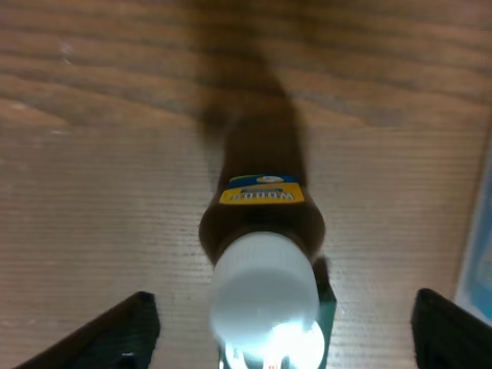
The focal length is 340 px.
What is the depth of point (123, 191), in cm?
18.9
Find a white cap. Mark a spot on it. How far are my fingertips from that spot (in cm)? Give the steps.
Where the fingertips would meet: at (273, 308), depth ≈ 9.5 cm
White cap: at (264, 280), depth ≈ 8.6 cm
Ahead = object depth - fingertip depth = 8.6 - 9.5 = -0.9 cm
Right of the fingertips ≈ -0.2 cm
Down from the fingertips ≈ -1.0 cm
Distance = √(ahead² + right² + down²) = √((-0.9)² + (-0.2)² + (-1.0)²) = 1.4 cm
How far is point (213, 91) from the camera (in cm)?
17.9
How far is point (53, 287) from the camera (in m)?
0.201
